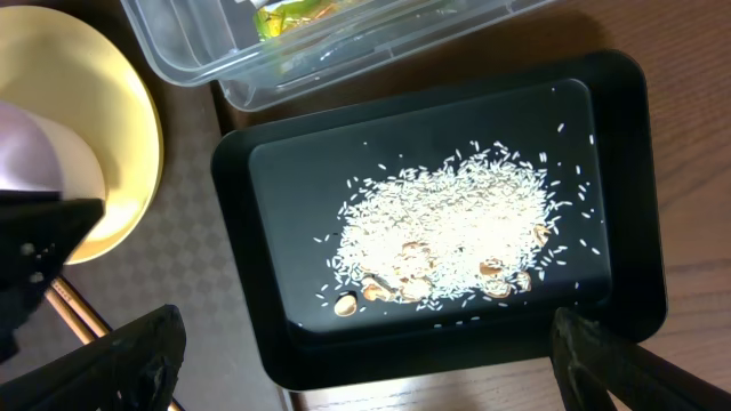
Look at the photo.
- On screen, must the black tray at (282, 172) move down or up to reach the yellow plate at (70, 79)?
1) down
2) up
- 2
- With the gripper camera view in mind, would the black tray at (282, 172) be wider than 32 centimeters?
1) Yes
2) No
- 2
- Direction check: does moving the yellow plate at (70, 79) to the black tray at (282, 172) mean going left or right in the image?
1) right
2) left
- 1
